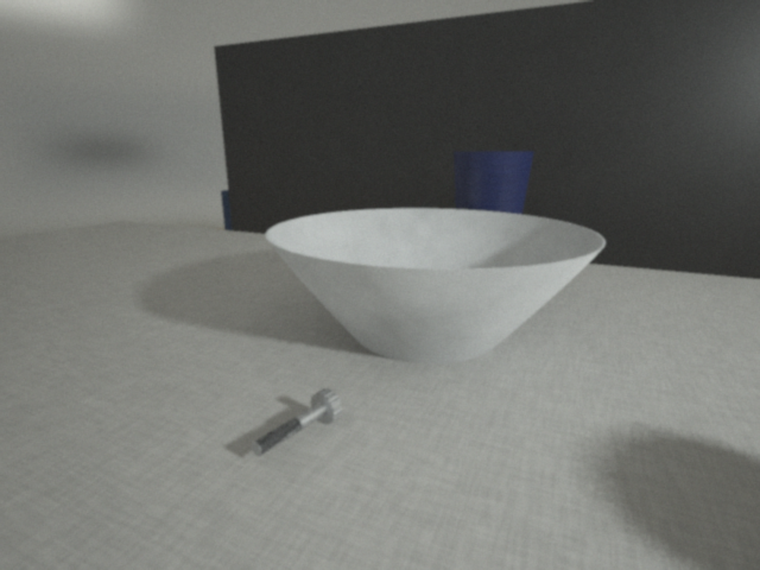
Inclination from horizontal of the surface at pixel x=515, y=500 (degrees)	0
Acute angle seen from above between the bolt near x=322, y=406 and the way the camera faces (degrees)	38
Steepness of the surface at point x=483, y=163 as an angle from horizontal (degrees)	85
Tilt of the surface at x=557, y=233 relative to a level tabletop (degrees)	57
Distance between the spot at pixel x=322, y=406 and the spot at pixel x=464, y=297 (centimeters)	7.7
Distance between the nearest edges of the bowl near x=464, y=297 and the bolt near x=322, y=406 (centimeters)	4.2
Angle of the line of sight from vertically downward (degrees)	73
